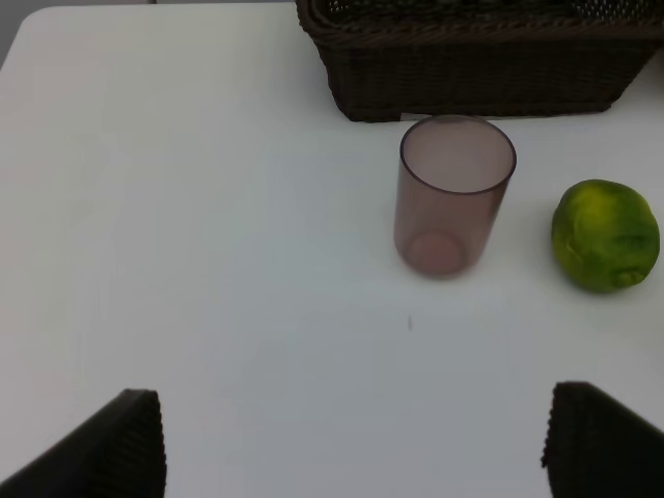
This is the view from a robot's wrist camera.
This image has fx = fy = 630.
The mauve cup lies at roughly 36 centimetres from the camera.
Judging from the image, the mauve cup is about 11 centimetres long.
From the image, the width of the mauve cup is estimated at 6 centimetres.
